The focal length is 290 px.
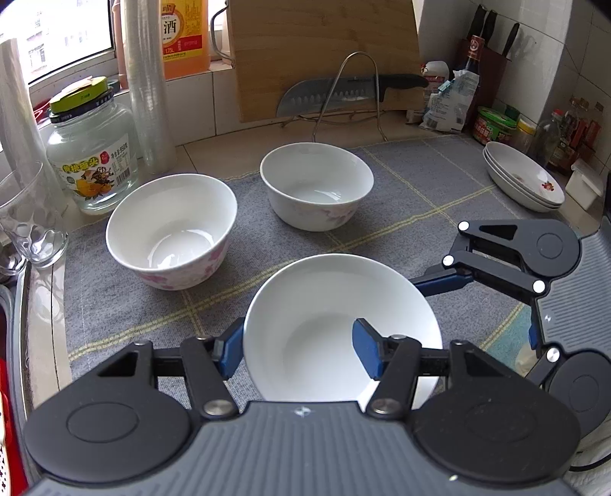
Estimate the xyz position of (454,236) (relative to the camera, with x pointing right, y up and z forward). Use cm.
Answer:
(17.5, 2.2, 29.5)

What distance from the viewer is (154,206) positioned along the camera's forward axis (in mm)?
232

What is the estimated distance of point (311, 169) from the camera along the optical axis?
303 millimetres

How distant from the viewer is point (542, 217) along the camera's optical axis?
0.356 m

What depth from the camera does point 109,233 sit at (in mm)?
184

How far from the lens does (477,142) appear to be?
514 millimetres

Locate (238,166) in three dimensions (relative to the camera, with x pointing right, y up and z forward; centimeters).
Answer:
(-8.3, 11.5, 34.6)

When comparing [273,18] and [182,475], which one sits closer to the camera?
[182,475]

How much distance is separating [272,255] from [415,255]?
0.141 m

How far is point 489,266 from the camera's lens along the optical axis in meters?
0.136

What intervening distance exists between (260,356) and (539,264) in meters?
0.159

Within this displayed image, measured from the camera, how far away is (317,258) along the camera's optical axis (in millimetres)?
169

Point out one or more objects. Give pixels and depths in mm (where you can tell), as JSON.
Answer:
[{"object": "glass mug", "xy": [29, 221]}, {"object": "glass jar", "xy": [94, 153]}, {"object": "knife", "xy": [344, 94], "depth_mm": 357}, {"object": "cutting board", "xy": [325, 53], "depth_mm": 322}]

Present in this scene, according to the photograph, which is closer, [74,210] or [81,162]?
[81,162]

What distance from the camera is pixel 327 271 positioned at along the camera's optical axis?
0.569ft

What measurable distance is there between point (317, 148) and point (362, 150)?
13.6 centimetres

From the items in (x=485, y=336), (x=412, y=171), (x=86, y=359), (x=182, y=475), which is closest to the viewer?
(x=182, y=475)

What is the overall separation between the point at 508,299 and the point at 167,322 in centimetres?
32.4
